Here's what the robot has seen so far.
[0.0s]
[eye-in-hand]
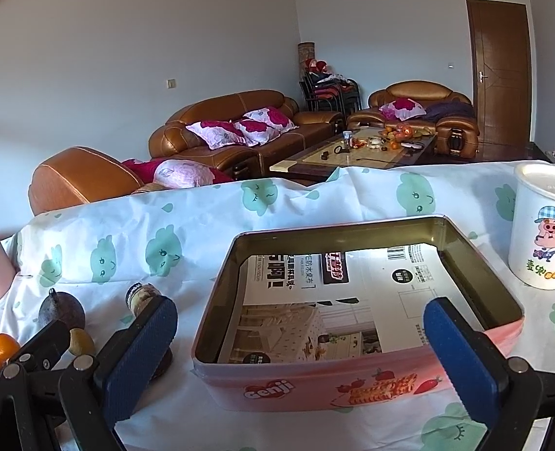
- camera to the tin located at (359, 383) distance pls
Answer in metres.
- 0.14 m.
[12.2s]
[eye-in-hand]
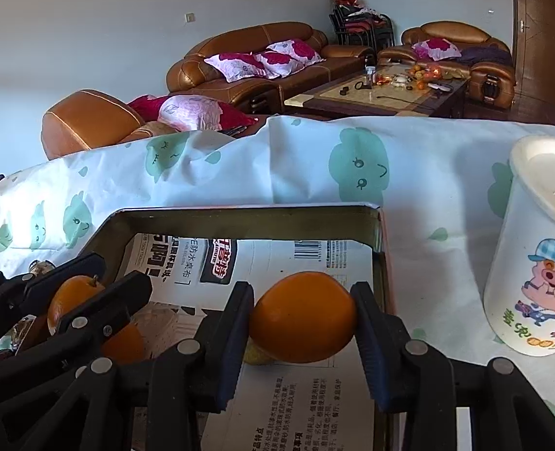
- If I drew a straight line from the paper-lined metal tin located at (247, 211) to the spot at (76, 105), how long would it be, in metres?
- 1.35 m.
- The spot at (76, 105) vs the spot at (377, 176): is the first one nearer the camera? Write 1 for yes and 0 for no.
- 0
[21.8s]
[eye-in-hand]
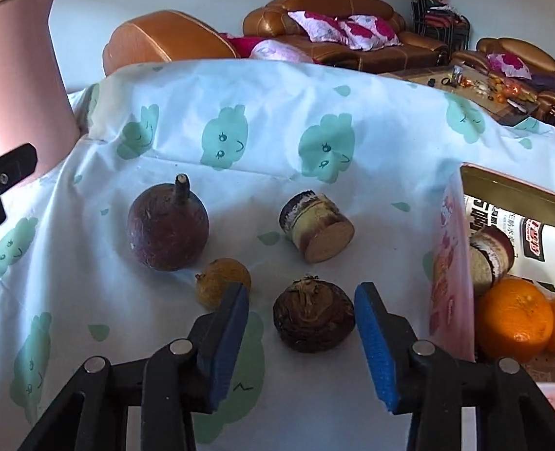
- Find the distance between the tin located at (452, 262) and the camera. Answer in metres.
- 0.13 m.
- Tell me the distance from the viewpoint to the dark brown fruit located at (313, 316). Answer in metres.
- 0.13 m.
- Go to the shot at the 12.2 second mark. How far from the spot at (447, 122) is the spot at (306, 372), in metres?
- 0.21 m.
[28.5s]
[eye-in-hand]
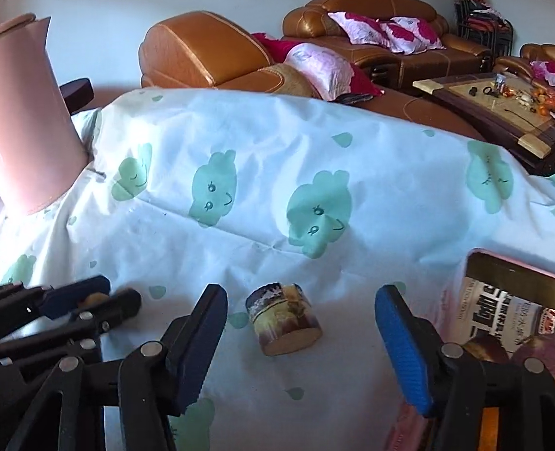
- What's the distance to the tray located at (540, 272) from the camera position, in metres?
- 0.12 m.
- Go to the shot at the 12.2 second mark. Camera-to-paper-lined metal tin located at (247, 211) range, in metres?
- 0.19 m.
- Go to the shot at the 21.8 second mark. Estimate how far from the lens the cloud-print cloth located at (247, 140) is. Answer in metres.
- 0.25 m.
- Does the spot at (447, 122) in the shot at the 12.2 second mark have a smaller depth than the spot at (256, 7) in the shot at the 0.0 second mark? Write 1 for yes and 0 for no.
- 1
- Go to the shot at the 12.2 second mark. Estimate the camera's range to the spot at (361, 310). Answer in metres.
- 0.10 m.
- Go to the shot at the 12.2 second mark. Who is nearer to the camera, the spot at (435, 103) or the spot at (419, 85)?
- The spot at (435, 103).
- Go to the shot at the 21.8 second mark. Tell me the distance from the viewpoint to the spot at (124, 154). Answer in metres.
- 0.26 m.
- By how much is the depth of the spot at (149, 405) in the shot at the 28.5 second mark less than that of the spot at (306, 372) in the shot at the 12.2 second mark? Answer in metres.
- 0.09 m.
